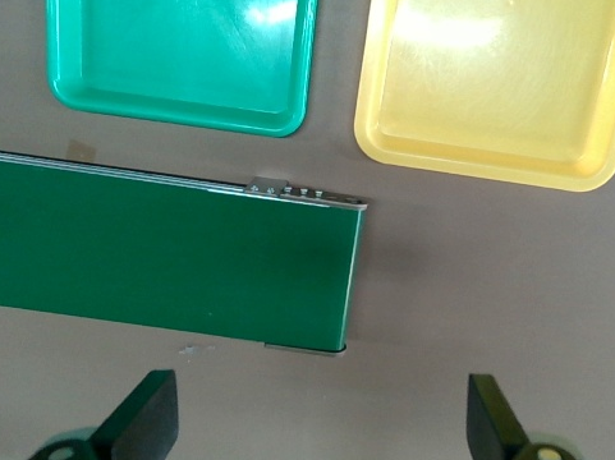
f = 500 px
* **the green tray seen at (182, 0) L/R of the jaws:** left
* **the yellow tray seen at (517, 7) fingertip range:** 43.0 centimetres
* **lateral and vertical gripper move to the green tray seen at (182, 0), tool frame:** 15.9 centimetres to the left, 22.2 centimetres up
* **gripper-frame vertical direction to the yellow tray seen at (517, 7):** up
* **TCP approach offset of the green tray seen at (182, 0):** 34.4 centimetres
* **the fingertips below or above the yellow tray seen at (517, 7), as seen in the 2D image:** below
